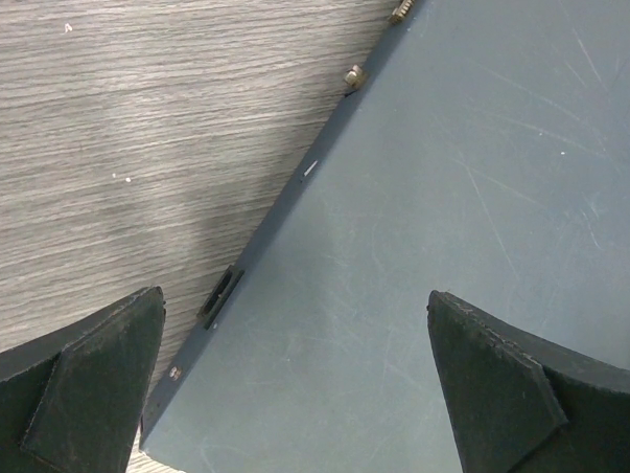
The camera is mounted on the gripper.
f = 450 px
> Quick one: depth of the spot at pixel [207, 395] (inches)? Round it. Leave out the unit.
8
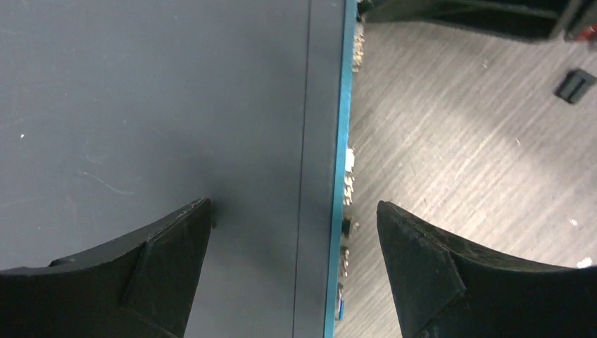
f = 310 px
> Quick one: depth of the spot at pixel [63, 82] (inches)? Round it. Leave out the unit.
6
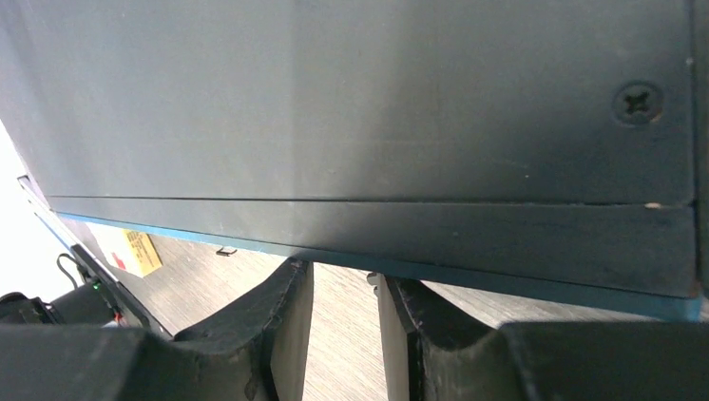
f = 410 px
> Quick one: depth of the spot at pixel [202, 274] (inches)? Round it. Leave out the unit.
12
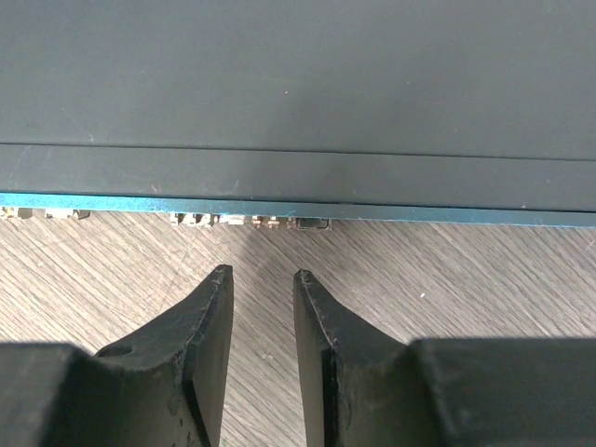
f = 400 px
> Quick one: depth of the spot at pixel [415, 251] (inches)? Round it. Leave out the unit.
7
